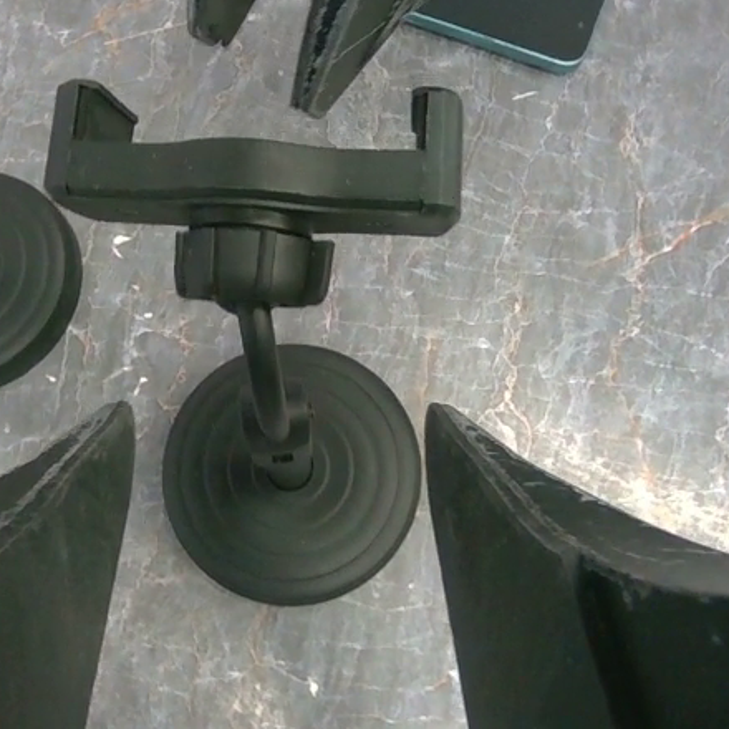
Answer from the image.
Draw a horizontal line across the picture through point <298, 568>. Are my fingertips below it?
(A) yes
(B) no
(B) no
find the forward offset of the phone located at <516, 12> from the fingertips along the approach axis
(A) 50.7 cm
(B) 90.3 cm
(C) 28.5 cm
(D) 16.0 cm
(C) 28.5 cm
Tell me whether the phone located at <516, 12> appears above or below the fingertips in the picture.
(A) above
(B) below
(A) above
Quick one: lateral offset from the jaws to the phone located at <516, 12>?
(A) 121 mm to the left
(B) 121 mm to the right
(B) 121 mm to the right
